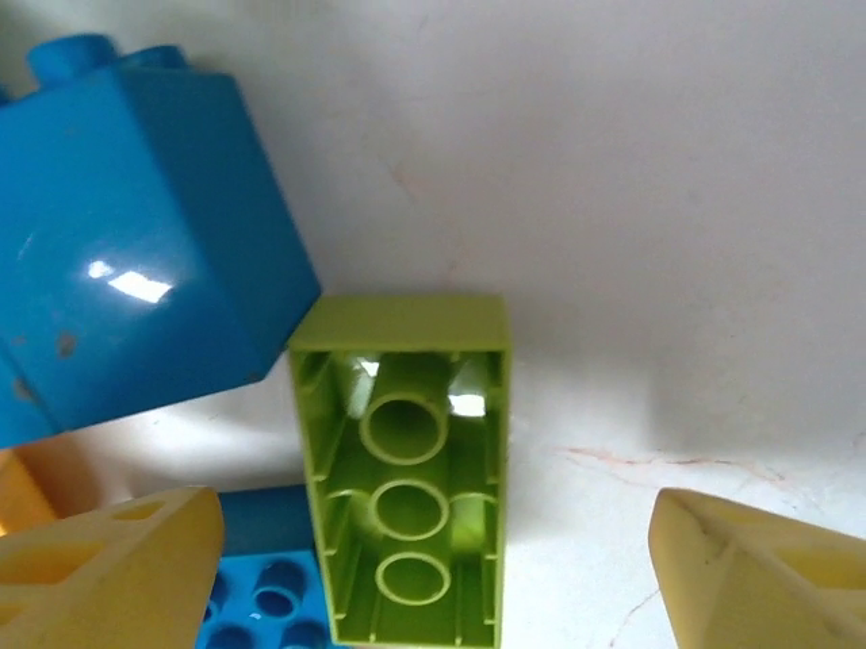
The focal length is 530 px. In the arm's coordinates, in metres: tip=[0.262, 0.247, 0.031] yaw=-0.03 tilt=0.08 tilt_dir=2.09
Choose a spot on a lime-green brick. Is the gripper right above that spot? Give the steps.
Lime-green brick: pixel (402, 467)
Going straight down, the gripper lands at: (437, 514)
Gap right in the image ≈ -0.005 m
Gap up in the image ≈ 0.013 m
Image right, in the arm's axes = (cos(yaw), sin(yaw)) = (cos(-0.03), sin(-0.03)) = (1.000, -0.030)
Image up, in the arm's axes = (-sin(yaw), cos(yaw)) = (0.030, 1.000)
Move = gap right × image right + gap up × image up = -0.005 × (1.000, -0.030) + 0.013 × (0.030, 1.000) = (-0.005, 0.013) m
Goal = tip + move = (0.262, 0.247) + (-0.005, 0.013) = (0.257, 0.260) m
Distance to move = √((-0.005)² + 0.013²) = 0.014 m
Lined up (within 0.02 m)? 0.014 < 0.02, so yes
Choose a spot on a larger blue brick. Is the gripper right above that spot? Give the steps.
Larger blue brick: pixel (135, 244)
Going straight down, the gripper lands at: (437, 514)
Gap right in the image ≈ -0.034 m
Gap up in the image ≈ 0.053 m
Image right, in the arm's axes = (cos(yaw), sin(yaw)) = (cos(-0.03), sin(-0.03)) = (1.000, -0.030)
Image up, in the arm's axes = (-sin(yaw), cos(yaw)) = (0.030, 1.000)
Move = gap right × image right + gap up × image up = -0.034 × (1.000, -0.030) + 0.053 × (0.030, 1.000) = (-0.032, 0.054) m
Goal = tip + move = (0.262, 0.247) + (-0.032, 0.054) = (0.230, 0.301) m
Distance to move = √((-0.032)² + 0.054²) = 0.063 m
Lined up (within 0.02 m)? 0.063 ≥ 0.02, so no
